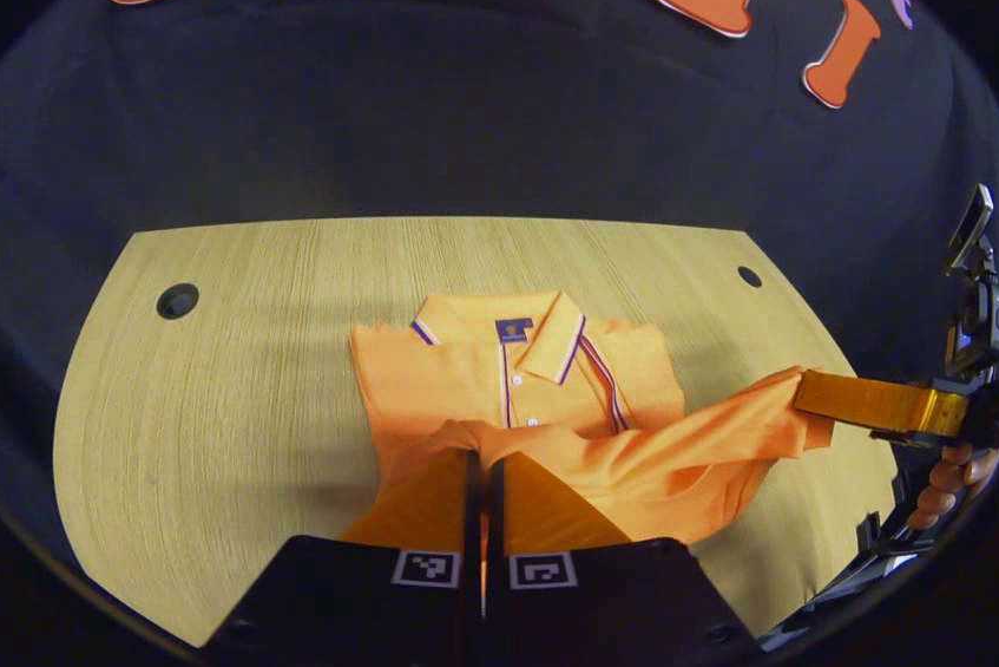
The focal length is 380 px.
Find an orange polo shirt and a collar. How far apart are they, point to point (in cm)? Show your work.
Orange polo shirt: pixel (508, 375), depth ~ 33.5 cm
Collar: pixel (455, 316), depth ~ 37.0 cm
Difference in the image plane ~ 7.7 cm
Depth difference = 37.0 - 33.5 = 3.5 cm
Distance = sqrt(difference in the image plane**2 + depth difference**2) = sqrt(7.7**2 + 3.5**2) = 8.5 cm
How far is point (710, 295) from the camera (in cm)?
47.7
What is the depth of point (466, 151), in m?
0.39
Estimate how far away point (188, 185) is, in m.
0.33
